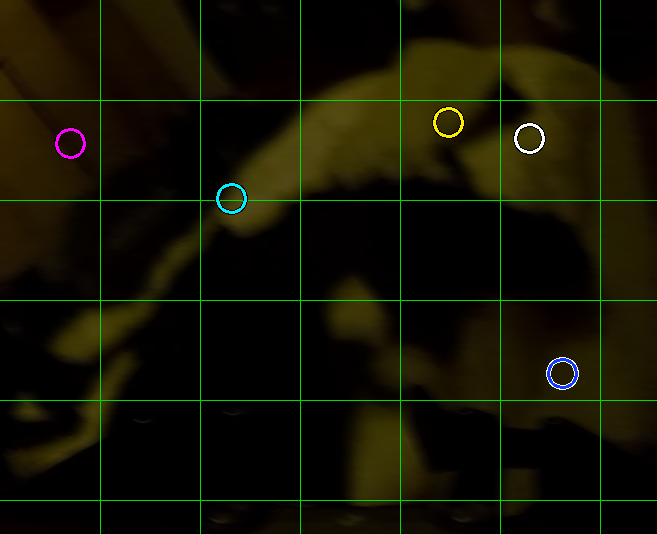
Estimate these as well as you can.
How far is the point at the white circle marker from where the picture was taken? approximately 37.6 centimeters
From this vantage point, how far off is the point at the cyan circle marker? approximately 65.3 centimeters
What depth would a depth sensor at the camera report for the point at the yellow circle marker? approximately 40.4 centimeters
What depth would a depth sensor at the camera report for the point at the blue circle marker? approximately 25.2 centimeters
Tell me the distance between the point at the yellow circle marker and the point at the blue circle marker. approximately 27.9 centimeters
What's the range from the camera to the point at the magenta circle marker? approximately 165.6 centimeters
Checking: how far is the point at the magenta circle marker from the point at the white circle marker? approximately 200.9 centimeters
